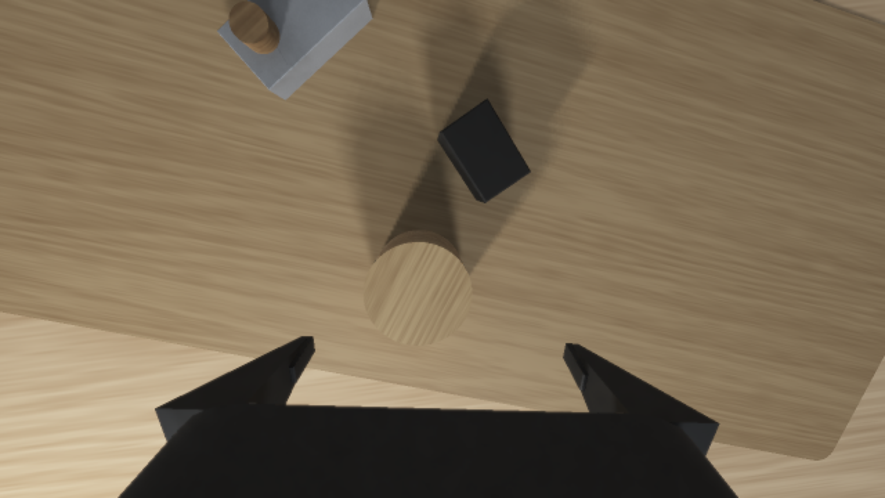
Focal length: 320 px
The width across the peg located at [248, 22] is 1.8 cm.
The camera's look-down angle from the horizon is 78 degrees.
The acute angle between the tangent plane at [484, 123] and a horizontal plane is 0 degrees.
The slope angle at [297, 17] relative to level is 0 degrees.
